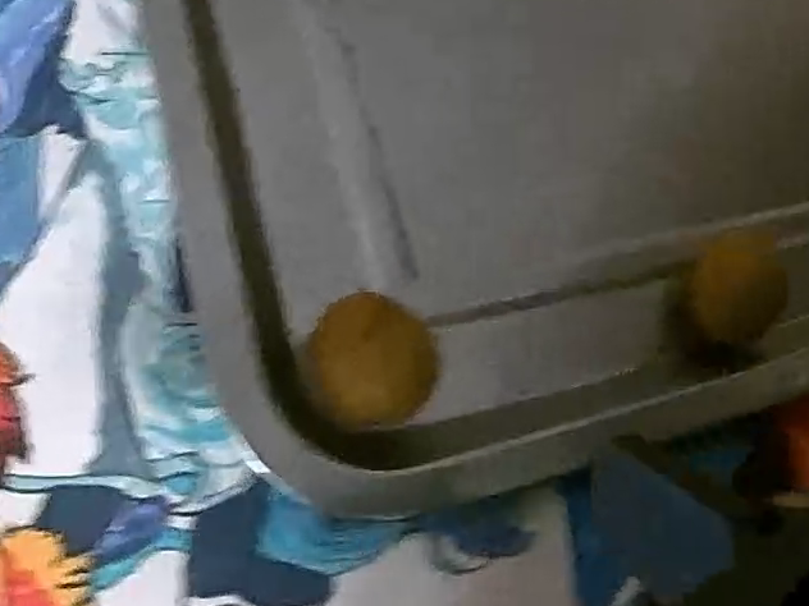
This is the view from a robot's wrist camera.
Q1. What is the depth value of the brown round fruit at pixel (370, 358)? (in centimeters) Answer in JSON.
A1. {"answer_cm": 19.8}

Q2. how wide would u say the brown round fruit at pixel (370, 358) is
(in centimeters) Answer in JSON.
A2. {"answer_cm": 2.8}

